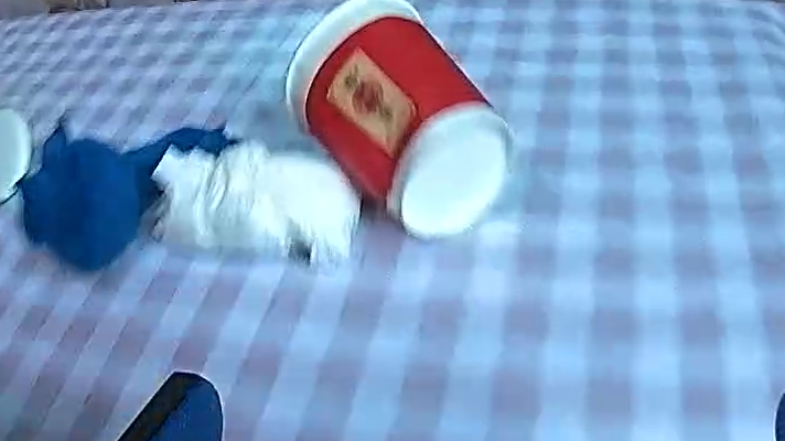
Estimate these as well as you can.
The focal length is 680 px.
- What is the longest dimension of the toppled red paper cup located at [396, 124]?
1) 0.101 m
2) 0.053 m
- 1
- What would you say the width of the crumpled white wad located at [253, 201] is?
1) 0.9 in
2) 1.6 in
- 2
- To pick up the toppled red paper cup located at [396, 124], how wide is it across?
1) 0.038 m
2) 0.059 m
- 2
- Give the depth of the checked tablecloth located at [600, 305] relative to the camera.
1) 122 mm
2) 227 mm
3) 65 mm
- 2
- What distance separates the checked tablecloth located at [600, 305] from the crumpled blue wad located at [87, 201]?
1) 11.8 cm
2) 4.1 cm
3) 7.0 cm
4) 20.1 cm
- 4
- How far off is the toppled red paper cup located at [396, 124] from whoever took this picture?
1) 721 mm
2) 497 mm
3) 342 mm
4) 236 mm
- 4
